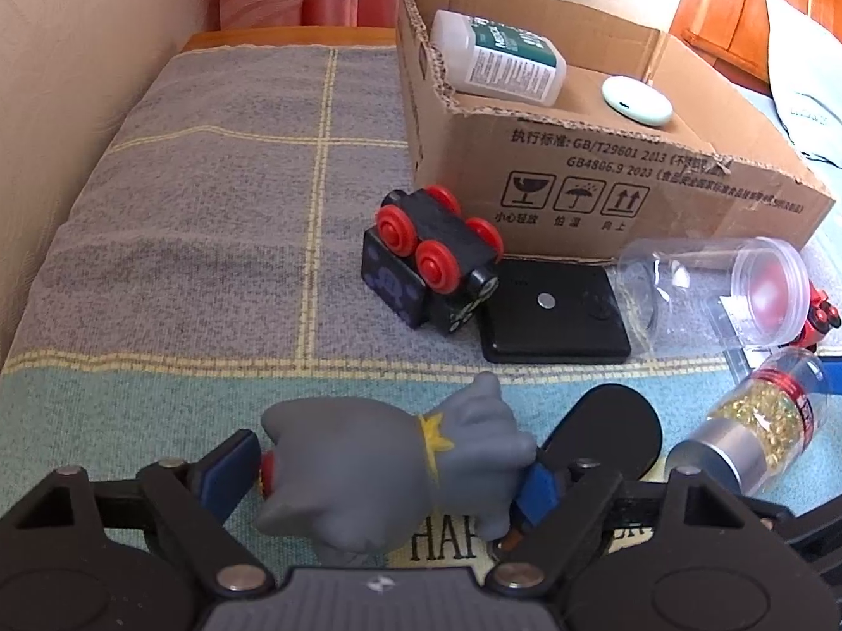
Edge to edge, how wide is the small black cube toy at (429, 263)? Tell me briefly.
Looks like 48 mm.
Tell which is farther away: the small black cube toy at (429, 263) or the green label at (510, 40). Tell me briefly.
Farther: the green label
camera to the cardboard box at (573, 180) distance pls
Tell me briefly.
It's about 172 mm away.
